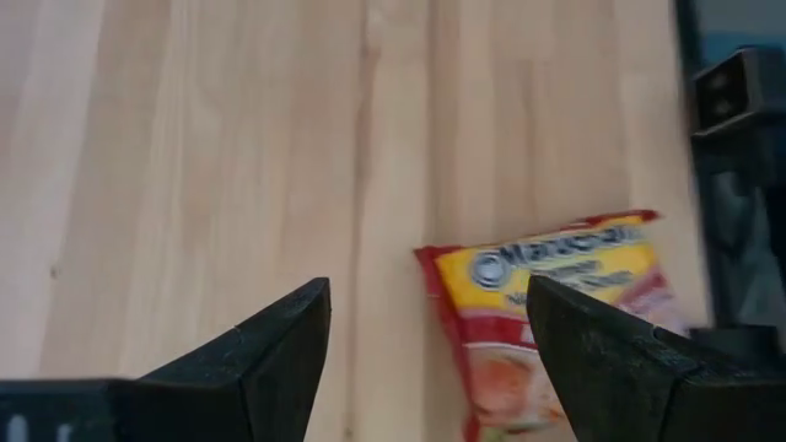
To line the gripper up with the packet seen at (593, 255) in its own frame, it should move 9.9 cm right and 3.6 cm down.
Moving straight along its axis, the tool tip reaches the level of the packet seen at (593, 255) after 10.4 cm.
